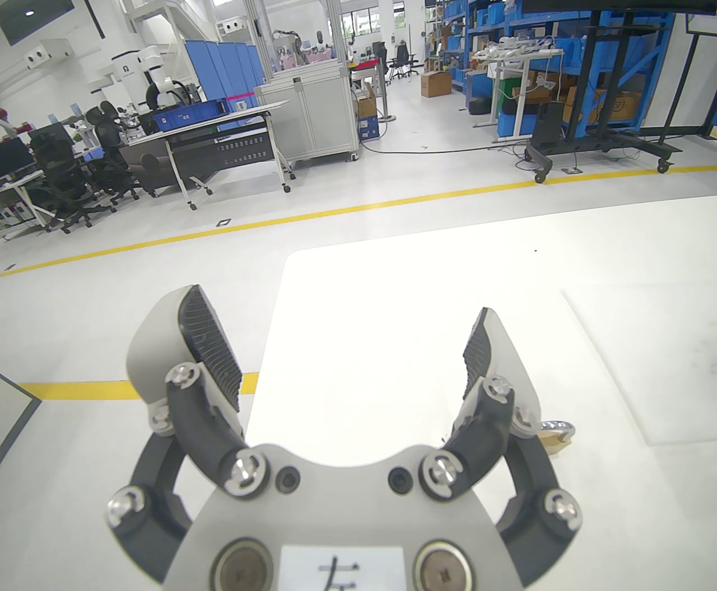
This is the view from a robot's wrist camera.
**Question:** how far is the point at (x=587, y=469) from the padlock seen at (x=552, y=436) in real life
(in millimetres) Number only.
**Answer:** 54

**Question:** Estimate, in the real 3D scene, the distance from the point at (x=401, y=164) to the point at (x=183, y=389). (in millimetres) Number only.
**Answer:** 2936

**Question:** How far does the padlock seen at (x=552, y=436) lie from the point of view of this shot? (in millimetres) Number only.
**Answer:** 209

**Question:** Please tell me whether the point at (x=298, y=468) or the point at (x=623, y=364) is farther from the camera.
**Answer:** point at (x=623, y=364)

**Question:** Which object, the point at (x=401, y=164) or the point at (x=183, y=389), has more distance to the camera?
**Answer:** point at (x=401, y=164)

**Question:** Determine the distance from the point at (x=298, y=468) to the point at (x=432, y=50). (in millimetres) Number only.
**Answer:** 6698

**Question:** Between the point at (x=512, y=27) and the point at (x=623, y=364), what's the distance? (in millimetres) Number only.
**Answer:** 3850

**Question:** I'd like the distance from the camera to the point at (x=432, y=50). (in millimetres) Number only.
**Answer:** 4689

